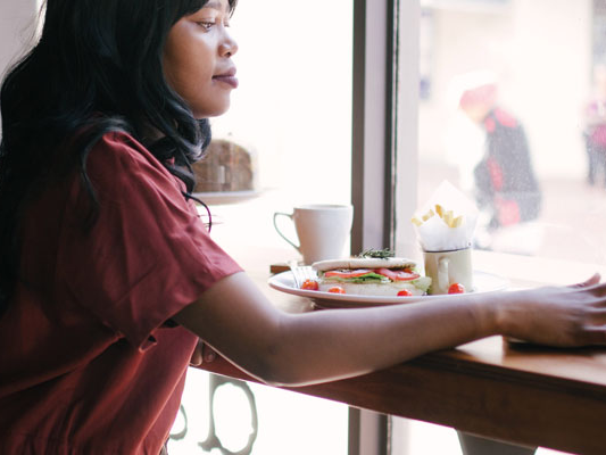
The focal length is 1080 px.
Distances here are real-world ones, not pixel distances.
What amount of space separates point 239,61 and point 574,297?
117 centimetres

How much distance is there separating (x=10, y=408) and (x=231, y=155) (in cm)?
73

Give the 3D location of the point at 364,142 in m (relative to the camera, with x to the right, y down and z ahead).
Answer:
(0.10, -0.14, 1.81)

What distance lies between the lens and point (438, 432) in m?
1.85

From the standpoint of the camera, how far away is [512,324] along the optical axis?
3.53ft

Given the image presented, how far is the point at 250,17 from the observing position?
82.8 inches

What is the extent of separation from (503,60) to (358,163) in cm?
28

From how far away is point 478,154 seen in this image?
176cm

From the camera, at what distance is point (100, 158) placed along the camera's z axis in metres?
1.01

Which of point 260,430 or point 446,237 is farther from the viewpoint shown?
point 260,430

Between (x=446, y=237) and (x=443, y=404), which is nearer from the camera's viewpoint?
(x=443, y=404)

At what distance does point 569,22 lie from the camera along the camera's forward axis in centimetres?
165

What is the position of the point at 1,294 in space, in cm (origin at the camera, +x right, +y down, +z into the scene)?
(-32, 7, 113)

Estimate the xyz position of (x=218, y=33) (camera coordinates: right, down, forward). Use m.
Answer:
(-0.10, -0.22, 1.24)

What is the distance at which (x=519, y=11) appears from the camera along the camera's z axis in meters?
1.70

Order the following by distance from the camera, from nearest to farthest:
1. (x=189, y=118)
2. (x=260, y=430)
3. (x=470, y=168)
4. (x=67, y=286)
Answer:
(x=67, y=286) → (x=189, y=118) → (x=470, y=168) → (x=260, y=430)

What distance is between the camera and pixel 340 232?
5.21 ft

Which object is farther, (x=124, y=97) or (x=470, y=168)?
(x=470, y=168)

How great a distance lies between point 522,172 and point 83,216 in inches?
35.7

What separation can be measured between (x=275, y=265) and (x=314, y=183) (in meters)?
0.39

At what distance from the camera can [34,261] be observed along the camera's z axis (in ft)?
3.48

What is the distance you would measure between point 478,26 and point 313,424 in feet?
2.64

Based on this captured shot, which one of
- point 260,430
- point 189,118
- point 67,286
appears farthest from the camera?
point 260,430
